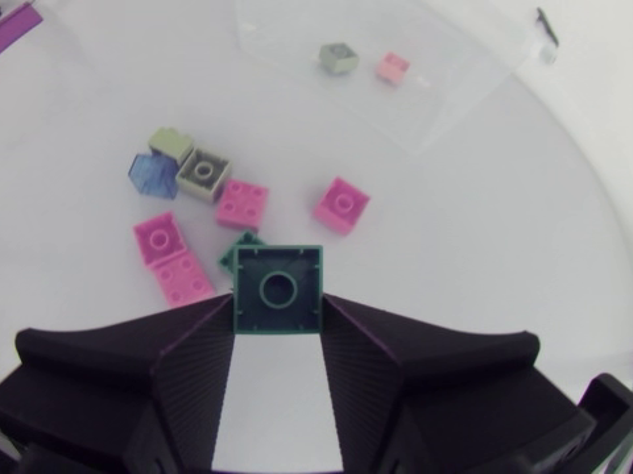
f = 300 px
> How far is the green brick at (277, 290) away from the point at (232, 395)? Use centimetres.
12.6
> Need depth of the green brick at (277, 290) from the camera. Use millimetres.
101
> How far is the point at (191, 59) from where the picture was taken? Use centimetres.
26.5
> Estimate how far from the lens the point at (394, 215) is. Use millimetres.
252
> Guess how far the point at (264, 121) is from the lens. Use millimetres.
255
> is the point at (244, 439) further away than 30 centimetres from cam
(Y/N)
N
